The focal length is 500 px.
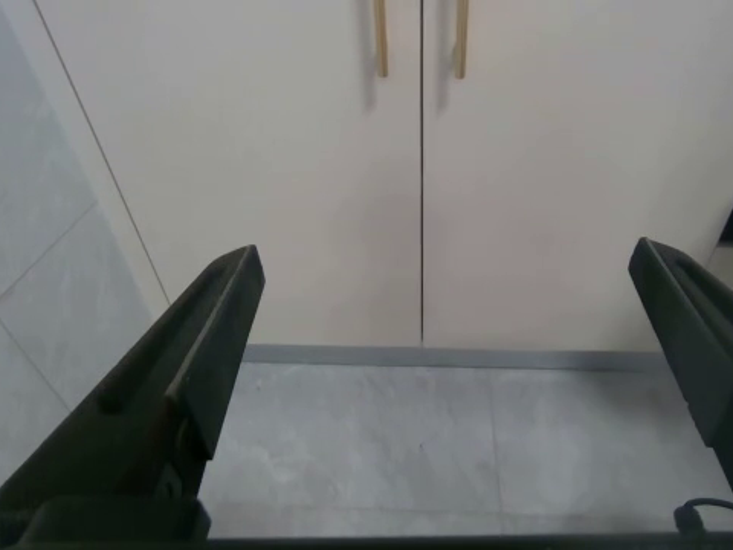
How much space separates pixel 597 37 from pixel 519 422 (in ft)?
2.11

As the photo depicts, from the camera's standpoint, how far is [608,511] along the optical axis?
749 millimetres

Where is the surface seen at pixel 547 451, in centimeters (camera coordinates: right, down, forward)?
(31.6, 30.8, 83.5)

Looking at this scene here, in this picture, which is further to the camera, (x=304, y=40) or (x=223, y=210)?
(x=223, y=210)

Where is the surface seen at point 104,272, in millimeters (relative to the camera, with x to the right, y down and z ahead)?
(-382, -3, 761)

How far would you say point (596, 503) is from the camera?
0.76 m

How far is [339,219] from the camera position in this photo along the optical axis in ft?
2.37

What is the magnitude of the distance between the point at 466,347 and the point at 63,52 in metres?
0.72

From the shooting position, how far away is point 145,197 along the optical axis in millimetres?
729

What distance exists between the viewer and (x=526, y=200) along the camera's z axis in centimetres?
66.7

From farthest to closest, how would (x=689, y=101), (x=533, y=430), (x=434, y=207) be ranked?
(x=533, y=430)
(x=434, y=207)
(x=689, y=101)

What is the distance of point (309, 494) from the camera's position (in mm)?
825

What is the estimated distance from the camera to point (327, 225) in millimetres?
730

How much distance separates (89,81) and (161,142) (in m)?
0.10

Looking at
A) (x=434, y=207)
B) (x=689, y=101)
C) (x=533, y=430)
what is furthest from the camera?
(x=533, y=430)

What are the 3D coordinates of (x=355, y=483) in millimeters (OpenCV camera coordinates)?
(-18, 349, 831)

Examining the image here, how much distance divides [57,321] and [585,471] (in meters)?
0.82

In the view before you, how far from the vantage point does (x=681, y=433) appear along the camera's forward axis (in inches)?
32.34

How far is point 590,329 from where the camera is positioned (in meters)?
0.82

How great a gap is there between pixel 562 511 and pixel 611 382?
283 millimetres

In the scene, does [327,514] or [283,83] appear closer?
[283,83]

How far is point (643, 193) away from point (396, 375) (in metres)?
0.56

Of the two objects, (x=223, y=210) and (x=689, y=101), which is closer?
(x=689, y=101)
